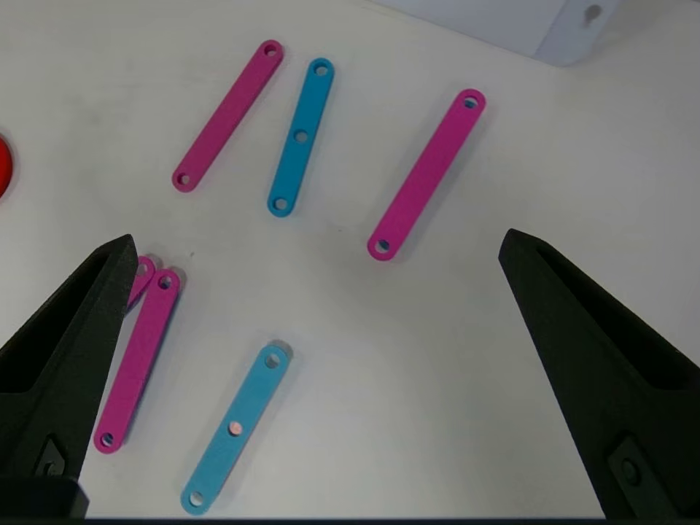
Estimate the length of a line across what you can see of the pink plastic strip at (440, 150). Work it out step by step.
Real size ≈ 13.0 cm
Edge pixels: (375, 257), (477, 91)
Size in the image = sqrt((477 - 375)^2 + (257 - 91)^2) = 195 px
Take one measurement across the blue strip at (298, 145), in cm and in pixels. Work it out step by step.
Real size ≈ 11.8 cm
Edge pixels: (277, 216), (325, 58)
Size in the image = sqrt((325 - 277)^2 + (216 - 58)^2) = 165 px
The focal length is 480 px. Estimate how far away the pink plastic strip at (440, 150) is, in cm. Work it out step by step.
Depth = focal length * real size / size in the image = 480 * 13.0 / 195 = 32.0 cm
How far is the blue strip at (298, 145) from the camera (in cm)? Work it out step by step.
Depth = focal length * real size / size in the image = 480 * 11.8 / 165 = 34.3 cm
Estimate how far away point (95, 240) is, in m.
0.348
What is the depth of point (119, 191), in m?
0.351
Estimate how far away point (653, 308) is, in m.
0.292
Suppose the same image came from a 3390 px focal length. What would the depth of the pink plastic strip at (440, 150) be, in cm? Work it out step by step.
Depth = focal length * real size / size in the image = 3390 * 13.0 / 195 = 226.0 cm
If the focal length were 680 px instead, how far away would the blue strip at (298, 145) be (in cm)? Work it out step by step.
Depth = focal length * real size / size in the image = 680 * 11.8 / 165 = 48.6 cm
